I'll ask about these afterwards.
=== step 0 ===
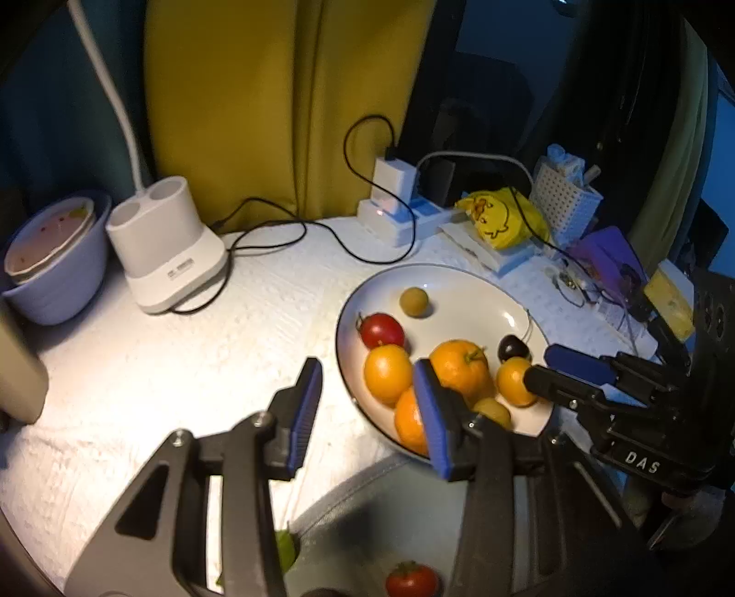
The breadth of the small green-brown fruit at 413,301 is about 2.6 cm.
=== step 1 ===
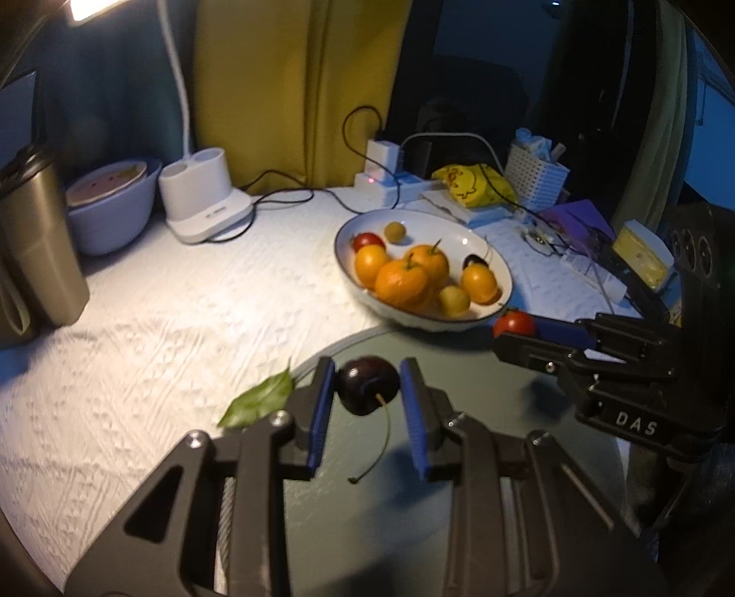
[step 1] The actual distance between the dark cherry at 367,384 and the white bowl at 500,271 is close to 21.4 cm.
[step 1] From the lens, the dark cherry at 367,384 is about 11.3 cm away.
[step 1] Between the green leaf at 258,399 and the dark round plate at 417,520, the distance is 12.2 cm.
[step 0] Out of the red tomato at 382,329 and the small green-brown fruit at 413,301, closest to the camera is the red tomato.
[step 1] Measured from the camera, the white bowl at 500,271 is 26.5 cm away.
